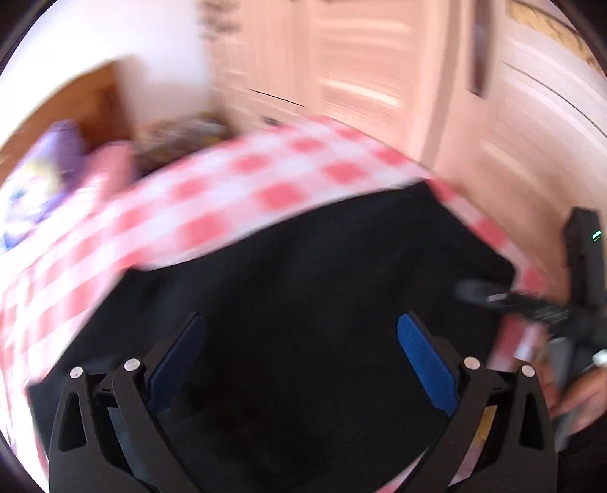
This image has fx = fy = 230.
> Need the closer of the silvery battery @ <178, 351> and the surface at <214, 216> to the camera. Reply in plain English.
This photo doesn't show any silvery battery.
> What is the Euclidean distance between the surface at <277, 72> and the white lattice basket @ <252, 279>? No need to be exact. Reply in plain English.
I'd need a view that shows the white lattice basket, and this one doesn't.
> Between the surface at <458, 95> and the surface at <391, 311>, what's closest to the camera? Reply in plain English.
The surface at <391, 311> is closest.
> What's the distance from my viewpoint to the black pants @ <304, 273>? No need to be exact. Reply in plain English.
Looks like 202 mm.
